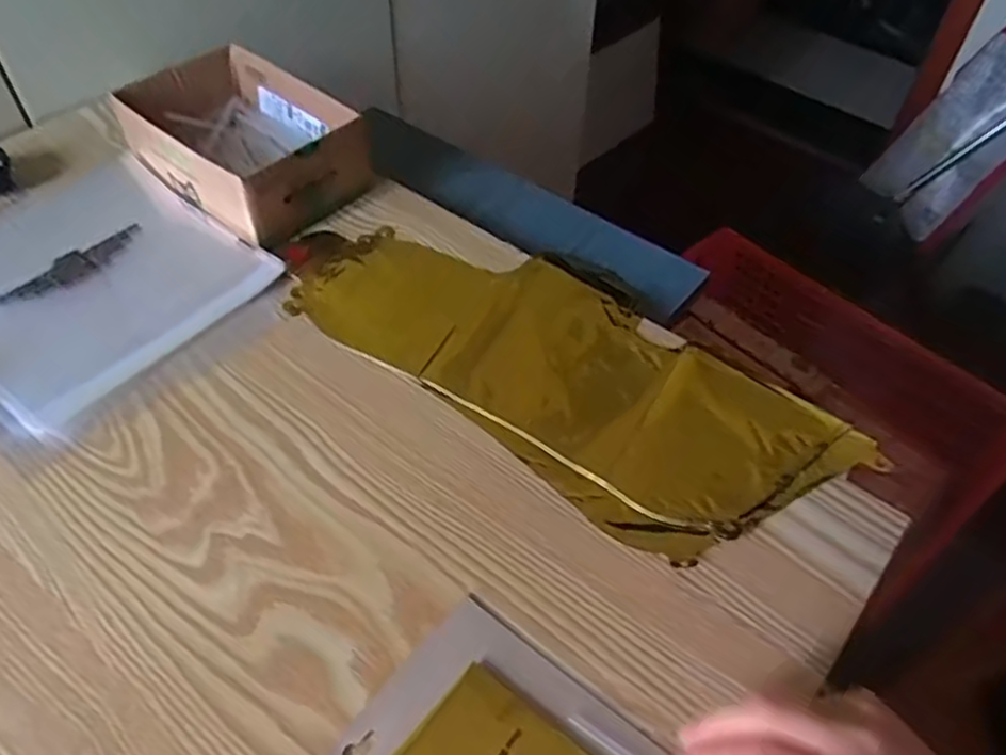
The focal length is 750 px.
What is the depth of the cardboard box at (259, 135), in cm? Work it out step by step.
Endpoints: (142, 78), (336, 210)
Physical size ≈ 20.3 cm
Size in the image = √((336 − 142)² + (210 − 78)²) = 235 px
Distance from the camera = focal length × physical size ÷ size in the image = 750 × 20.3 ÷ 235 = 64.8 cm
